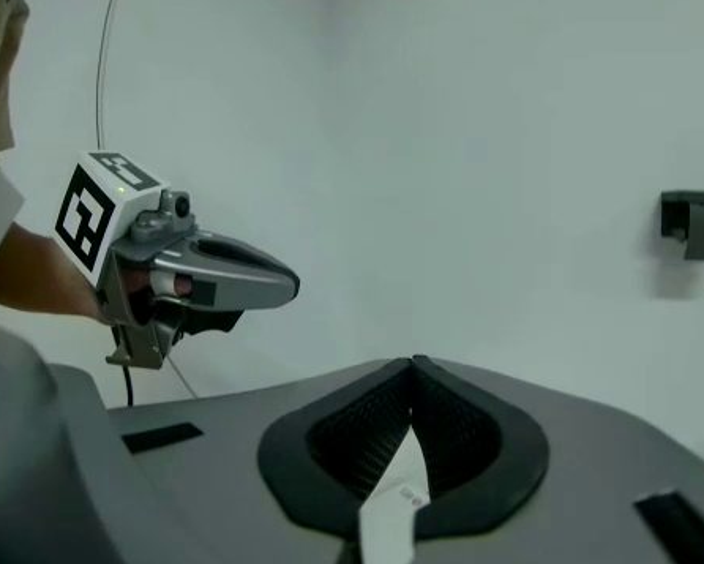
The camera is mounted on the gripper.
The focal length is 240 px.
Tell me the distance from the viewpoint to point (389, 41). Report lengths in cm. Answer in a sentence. Looking through the camera, point (389, 41) is about 56 cm away.
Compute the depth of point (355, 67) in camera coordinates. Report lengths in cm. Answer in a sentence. The camera sees point (355, 67) at a depth of 69 cm.
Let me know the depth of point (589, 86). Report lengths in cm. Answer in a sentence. From where the picture was taken, point (589, 86) is about 23 cm away.
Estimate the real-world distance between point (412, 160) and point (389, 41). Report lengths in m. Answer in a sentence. The Euclidean distance from point (412, 160) to point (389, 41) measures 0.46 m.
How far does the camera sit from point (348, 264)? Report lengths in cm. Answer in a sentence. The distance from the camera to point (348, 264) is 99 cm.
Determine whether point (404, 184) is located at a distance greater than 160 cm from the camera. No
